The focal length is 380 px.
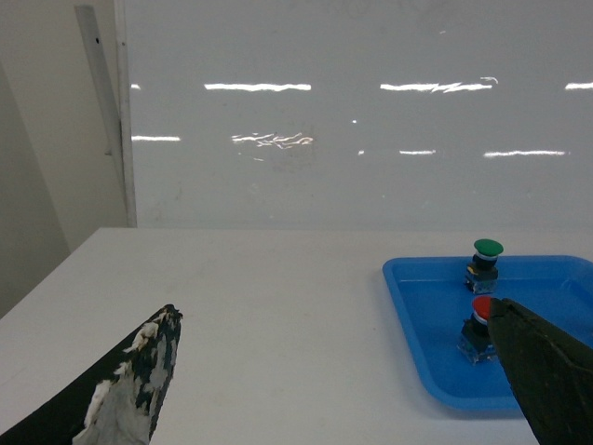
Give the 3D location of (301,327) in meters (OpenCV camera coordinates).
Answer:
(0.006, 0.139, 0.492)

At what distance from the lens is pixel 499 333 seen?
3.79 inches

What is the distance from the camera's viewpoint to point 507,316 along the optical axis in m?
0.093

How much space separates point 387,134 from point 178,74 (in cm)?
40.9

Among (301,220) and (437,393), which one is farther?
(301,220)

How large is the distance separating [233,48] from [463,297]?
58.1 cm

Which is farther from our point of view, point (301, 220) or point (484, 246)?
point (301, 220)

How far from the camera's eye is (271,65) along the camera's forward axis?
69.9 centimetres

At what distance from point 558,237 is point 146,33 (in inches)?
33.56

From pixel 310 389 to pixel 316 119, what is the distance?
48.7 cm

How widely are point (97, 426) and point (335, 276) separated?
538 mm

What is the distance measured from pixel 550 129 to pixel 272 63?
0.535m

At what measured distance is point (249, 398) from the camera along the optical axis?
1.310ft

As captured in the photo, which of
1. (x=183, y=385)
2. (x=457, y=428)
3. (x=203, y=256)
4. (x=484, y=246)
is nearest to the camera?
(x=457, y=428)

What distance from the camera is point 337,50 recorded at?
68.8 centimetres

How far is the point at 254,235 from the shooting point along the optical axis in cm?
71.2

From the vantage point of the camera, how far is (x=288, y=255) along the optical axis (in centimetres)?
64.9

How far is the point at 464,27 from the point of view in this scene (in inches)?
26.32

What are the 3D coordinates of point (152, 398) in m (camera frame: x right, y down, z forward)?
(-0.032, 0.039, 0.083)

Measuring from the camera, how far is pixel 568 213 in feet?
2.359

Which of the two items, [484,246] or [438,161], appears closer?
[484,246]

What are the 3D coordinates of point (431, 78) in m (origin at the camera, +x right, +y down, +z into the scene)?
(0.248, -0.265, 0.688)

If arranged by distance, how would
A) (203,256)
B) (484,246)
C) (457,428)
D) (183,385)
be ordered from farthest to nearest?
(203,256) > (484,246) > (183,385) > (457,428)
